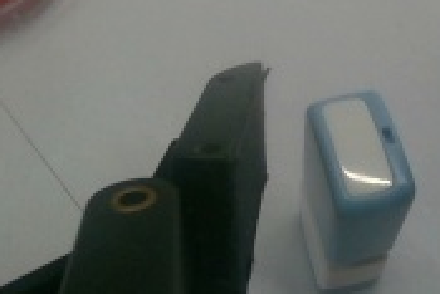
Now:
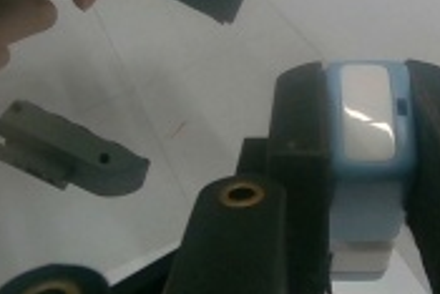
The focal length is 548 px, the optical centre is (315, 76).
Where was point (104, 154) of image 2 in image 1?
moved
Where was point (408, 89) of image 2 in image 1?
moved
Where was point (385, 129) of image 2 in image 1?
moved
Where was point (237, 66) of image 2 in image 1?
out of view
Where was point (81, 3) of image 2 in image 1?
out of view
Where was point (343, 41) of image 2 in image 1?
out of view
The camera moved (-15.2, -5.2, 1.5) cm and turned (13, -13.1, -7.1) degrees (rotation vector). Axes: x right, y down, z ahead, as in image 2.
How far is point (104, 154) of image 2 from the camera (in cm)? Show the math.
Same point in image 1: it moved, so can't triangulate
Depth ≈ 14.7 cm
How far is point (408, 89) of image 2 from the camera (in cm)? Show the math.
Same point in image 1: it moved, so can't triangulate
Depth ≈ 9.2 cm
